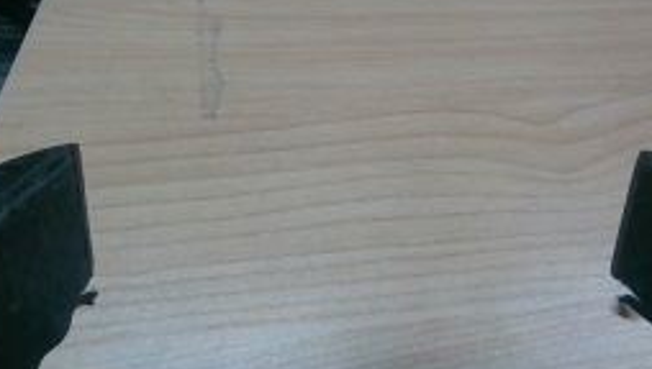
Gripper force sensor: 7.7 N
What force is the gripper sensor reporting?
7.7 N

What distance separates pixel x=327, y=121 from the camera? Roughly is fine. Tell me briefly.
About 20cm from the camera.

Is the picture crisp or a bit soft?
It is a bit soft, with fine details slightly blurred.

What distance separates pixel x=409, y=80 from the camera? Roughly is fine. Tell me briefly.
22cm.

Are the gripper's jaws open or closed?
The jaws are wide open.

Is the faint vertical scuff located at x=209, y=37 less than 20cm from the camera? (Y/N)
N

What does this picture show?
A light wood-grain surface with a faint mark on it, seen between two dark gripper jaws at the left and right edges.

Which is further off, pixel x=563, y=252 or pixel x=24, y=188? Answer in a sentence.
It's pixel x=563, y=252.

